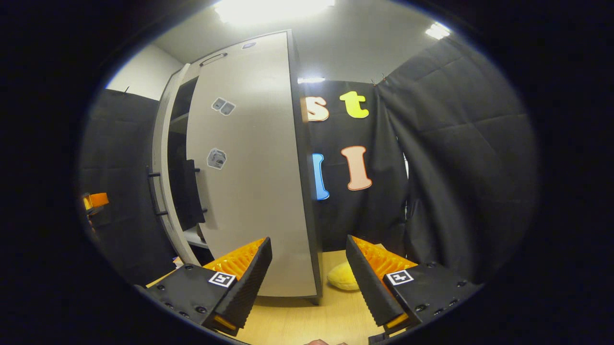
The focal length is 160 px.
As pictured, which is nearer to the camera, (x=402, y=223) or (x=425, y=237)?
(x=425, y=237)

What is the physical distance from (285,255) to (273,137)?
0.905ft

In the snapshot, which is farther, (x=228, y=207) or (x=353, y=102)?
(x=353, y=102)

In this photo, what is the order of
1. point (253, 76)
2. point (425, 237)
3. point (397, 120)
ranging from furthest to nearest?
1. point (397, 120)
2. point (425, 237)
3. point (253, 76)

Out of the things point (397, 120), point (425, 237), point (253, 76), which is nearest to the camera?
point (253, 76)

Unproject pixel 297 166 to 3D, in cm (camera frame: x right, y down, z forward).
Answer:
(-1.8, -2.0, 27.4)

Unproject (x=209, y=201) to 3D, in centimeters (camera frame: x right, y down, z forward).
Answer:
(-20.1, 5.8, 26.2)

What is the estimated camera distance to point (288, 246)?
0.282 m

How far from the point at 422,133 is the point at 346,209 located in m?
0.684

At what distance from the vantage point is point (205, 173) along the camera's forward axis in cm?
25.7

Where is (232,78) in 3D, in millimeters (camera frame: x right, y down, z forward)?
(-170, -251, 248)

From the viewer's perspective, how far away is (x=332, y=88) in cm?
95.6

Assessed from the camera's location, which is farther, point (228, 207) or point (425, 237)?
point (425, 237)

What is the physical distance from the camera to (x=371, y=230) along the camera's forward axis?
90.2 centimetres

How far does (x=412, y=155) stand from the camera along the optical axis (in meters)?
0.741

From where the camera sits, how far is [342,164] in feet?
2.963

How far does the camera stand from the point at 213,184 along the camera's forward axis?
0.260 m

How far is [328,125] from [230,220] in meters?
0.844

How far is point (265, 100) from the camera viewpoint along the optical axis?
259 millimetres

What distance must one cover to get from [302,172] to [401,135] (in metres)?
0.867

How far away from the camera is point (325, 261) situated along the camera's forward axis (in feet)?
2.309

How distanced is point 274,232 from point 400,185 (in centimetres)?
87.7

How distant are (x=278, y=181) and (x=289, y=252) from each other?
0.570 ft
